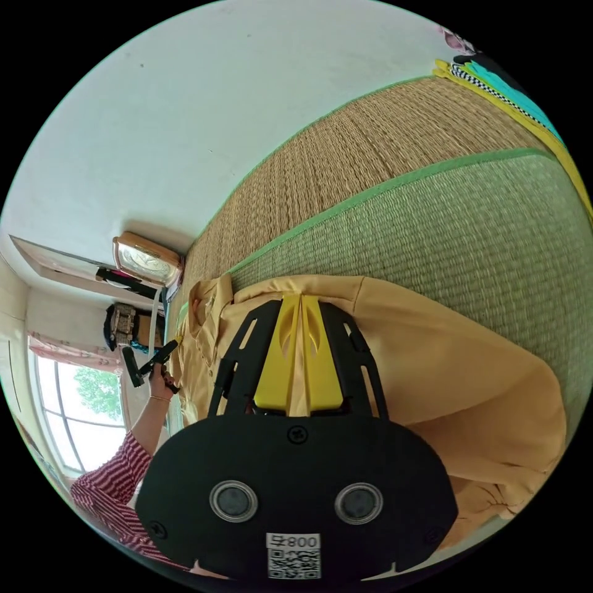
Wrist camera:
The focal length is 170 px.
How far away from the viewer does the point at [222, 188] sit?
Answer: Roughly 15.8 inches.
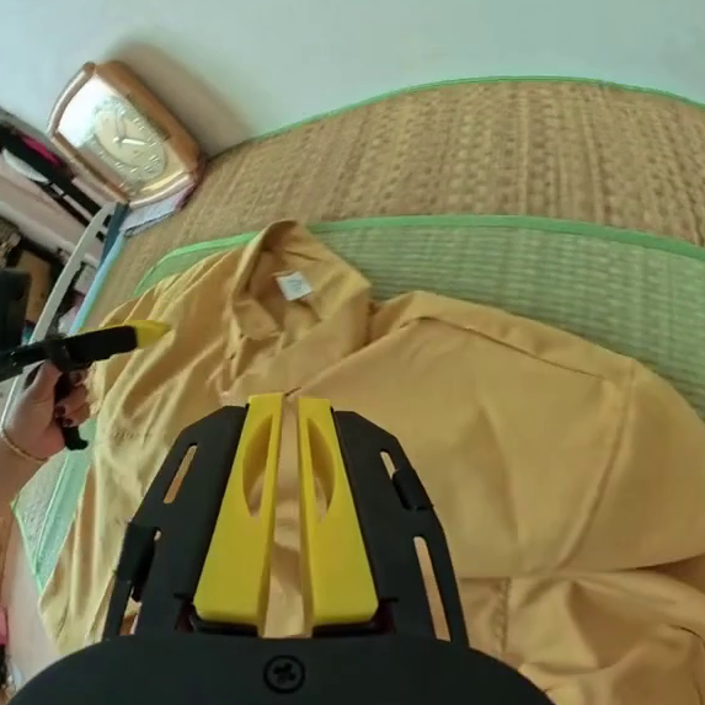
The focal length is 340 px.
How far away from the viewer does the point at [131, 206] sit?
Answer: Roughly 30.4 inches.
